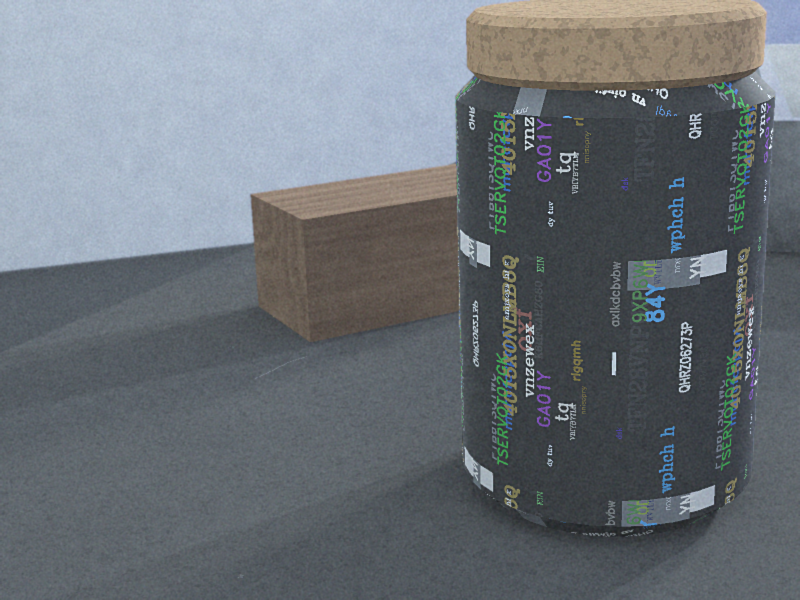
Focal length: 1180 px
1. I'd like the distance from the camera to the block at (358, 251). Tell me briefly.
The block at (358, 251) appears at a camera distance of 418 millimeters.
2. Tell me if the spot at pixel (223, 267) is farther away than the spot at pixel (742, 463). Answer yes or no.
yes
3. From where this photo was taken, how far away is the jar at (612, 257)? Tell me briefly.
The camera is separated from the jar at (612, 257) by 254 millimeters.
